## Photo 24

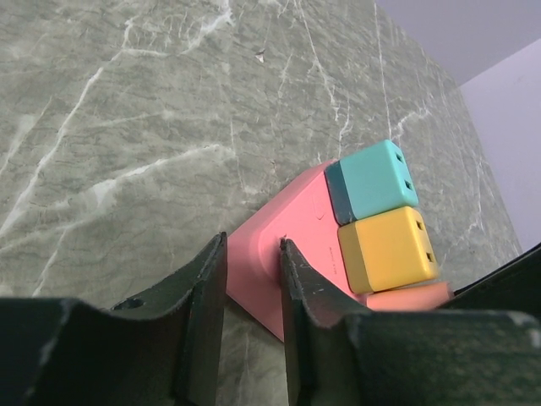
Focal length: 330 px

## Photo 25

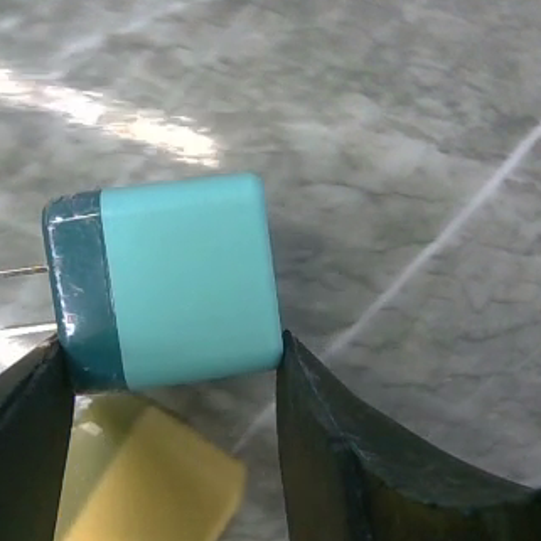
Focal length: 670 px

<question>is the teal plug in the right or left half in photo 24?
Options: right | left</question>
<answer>right</answer>
